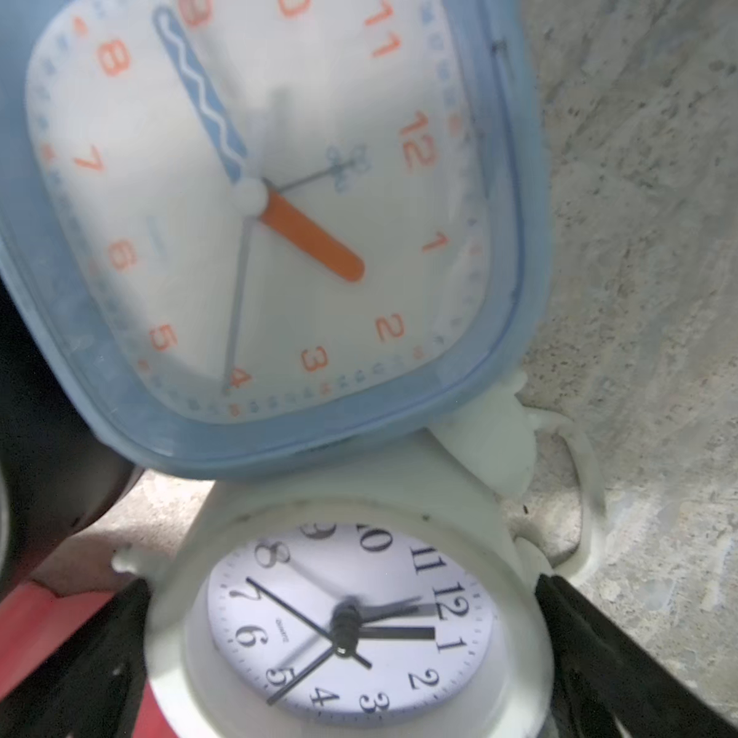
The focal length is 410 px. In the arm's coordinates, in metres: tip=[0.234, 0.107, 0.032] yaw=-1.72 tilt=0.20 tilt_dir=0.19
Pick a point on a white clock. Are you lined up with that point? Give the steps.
White clock: pixel (347, 613)
Where the gripper would land: (338, 601)
Error right in the picture ≈ 0.002 m
Error up in the picture ≈ 0.005 m (measured in the arm's xy plane; from this camera angle, the point appears below the landing spot)
Picture right, in the arm's axes = (cos(yaw), sin(yaw)) = (cos(-1.72), sin(-1.72)) = (-0.149, -0.989)
Picture up, in the arm's axes = (-sin(yaw), cos(yaw)) = (0.989, -0.149)
Move = error right · picture right + error up · picture up = 0.002 · (-0.149, -0.989) + 0.005 · (0.989, -0.149) = (0.005, -0.003) m
Goal = tip + move = (0.234, 0.107) + (0.005, -0.003) = (0.239, 0.104) m
Distance to move = √(0.005² + (-0.003)²) = 0.006 m
Lined up (within 0.02 m)? 0.006 < 0.02, so yes
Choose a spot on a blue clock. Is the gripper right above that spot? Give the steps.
Blue clock: pixel (253, 186)
Where the gripper would land: (338, 601)
Error right in the picture ≈ -0.018 m
Error up in the picture ≈ 0.084 m
Picture right, in the arm's axes = (cos(yaw), sin(yaw)) = (cos(-1.72), sin(-1.72)) = (-0.149, -0.989)
Picture up, in the arm's axes = (-sin(yaw), cos(yaw)) = (0.989, -0.149)
Move = error right · picture right + error up · picture up = -0.018 · (-0.149, -0.989) + 0.084 · (0.989, -0.149) = (0.086, 0.005) m
Goal = tip + move = (0.234, 0.107) + (0.086, 0.005) = (0.320, 0.112) m
Distance to move = √(0.086² + 0.005²) = 0.086 m
Lined up (within 0.02 m)? 0.086 ≥ 0.02, so no
